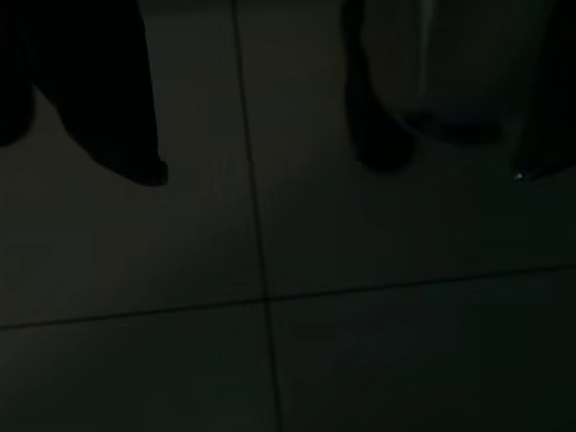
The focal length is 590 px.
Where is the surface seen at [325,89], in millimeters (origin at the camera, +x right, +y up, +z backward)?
(38, 130, -610)

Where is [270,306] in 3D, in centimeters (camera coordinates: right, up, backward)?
(-1.9, -9.5, -60.7)

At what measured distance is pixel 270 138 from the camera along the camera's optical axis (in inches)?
23.84

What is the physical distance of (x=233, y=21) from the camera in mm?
604

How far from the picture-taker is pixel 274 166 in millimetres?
606

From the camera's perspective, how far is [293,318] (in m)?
0.61

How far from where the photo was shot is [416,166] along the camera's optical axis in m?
0.61

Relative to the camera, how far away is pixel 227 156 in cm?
60.4

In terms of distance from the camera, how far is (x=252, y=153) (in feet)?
1.98

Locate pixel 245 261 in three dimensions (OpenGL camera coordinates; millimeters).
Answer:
(-44, -47, -605)

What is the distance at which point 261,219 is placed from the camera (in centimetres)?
60.6

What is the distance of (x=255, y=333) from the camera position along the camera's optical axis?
1.984ft
